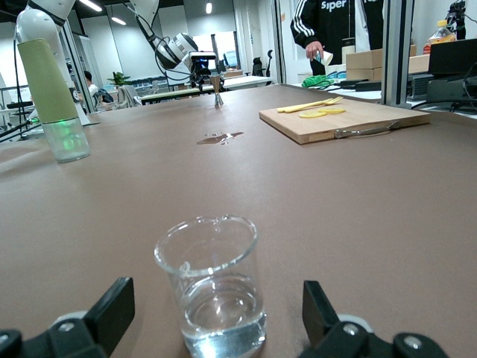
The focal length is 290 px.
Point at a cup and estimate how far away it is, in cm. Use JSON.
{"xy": [206, 253], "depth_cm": 22.2}
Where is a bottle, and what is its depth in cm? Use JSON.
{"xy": [443, 35], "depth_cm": 114.0}
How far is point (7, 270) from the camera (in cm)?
24.1
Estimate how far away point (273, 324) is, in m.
0.156
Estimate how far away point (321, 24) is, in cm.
173.0
